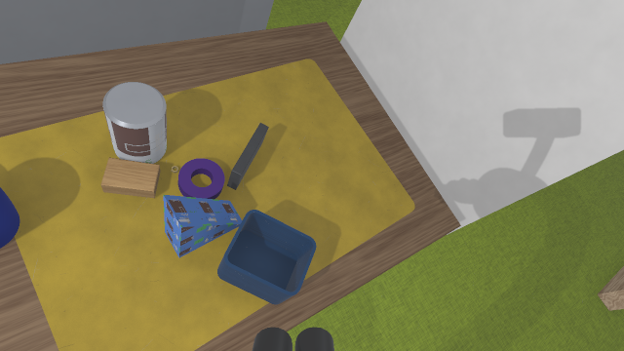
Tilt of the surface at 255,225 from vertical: 0°
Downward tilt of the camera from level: 57°
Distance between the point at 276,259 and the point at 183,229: 17.9 centimetres
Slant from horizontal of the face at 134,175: 0°
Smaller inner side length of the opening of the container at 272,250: 7.6 centimetres
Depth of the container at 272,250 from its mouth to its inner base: 7.5 centimetres
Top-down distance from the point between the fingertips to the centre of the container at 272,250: 14.2 centimetres
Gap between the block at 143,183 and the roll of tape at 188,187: 2.7 centimetres
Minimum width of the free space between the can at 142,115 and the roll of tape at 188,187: 3.7 centimetres
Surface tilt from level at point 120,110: 0°
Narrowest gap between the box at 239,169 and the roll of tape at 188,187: 0.6 centimetres
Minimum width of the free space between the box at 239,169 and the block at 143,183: 10.0 centimetres
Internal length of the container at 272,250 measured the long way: 9.7 centimetres
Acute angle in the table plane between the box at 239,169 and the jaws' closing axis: 69°
